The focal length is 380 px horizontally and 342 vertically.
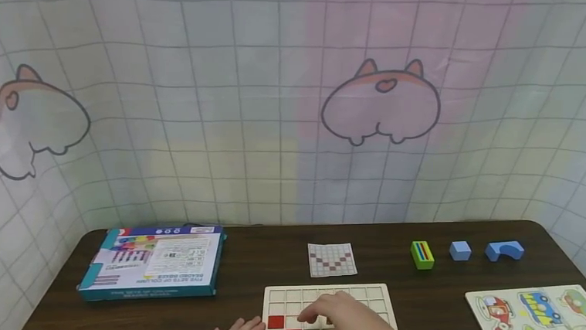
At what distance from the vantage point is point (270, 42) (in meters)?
0.626

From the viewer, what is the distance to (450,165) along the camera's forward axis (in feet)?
2.486

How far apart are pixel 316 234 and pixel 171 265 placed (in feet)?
1.004

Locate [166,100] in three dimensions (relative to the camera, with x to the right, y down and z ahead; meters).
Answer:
(-0.215, -0.121, 0.686)

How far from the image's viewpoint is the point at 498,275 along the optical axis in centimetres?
70.9

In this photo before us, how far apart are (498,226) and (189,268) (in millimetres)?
683

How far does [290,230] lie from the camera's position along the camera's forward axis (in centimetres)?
85.7

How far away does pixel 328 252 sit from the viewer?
777 millimetres

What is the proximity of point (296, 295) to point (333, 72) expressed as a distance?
43.6 centimetres

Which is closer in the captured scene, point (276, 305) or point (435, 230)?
point (276, 305)

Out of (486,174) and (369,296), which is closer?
(369,296)

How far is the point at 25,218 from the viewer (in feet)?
2.084

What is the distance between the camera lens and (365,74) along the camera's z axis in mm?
650

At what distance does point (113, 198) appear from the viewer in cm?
83.2

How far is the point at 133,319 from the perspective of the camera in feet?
2.118

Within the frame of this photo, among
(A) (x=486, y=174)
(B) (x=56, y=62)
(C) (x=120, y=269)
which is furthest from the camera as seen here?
(A) (x=486, y=174)

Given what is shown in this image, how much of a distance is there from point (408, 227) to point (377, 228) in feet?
0.235

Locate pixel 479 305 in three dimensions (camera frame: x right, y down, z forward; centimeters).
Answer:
(32.9, 27.4, 63.8)

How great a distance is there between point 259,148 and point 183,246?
26.2 centimetres

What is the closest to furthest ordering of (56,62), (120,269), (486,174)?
(56,62) → (120,269) → (486,174)

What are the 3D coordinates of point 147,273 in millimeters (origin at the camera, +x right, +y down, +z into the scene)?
(-260, 217, 695)

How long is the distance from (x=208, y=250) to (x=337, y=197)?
11.40 inches

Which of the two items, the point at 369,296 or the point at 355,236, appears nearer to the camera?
the point at 369,296
